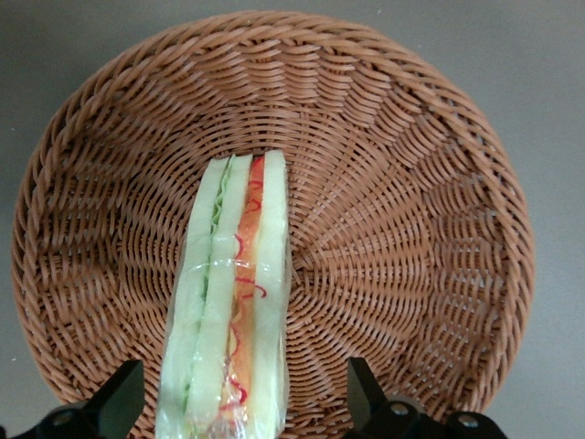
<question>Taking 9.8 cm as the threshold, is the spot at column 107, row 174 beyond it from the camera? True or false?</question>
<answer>True</answer>
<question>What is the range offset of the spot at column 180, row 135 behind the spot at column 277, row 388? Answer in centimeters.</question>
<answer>~7.6 cm</answer>
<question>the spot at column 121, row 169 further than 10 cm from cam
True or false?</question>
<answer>True</answer>
